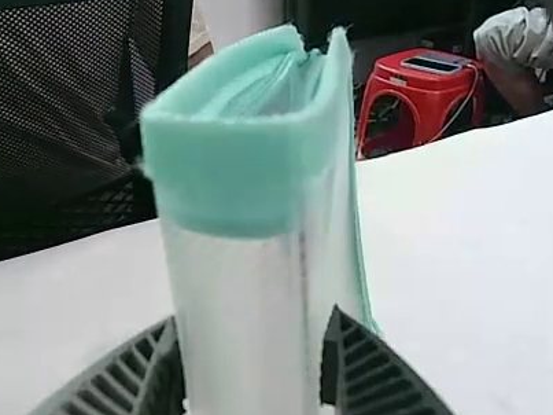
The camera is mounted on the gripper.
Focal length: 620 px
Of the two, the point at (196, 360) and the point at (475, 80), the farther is the point at (475, 80).
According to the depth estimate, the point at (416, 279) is 422 mm from the camera.
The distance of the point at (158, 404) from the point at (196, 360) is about 12 mm.
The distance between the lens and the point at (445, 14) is 2633 mm.
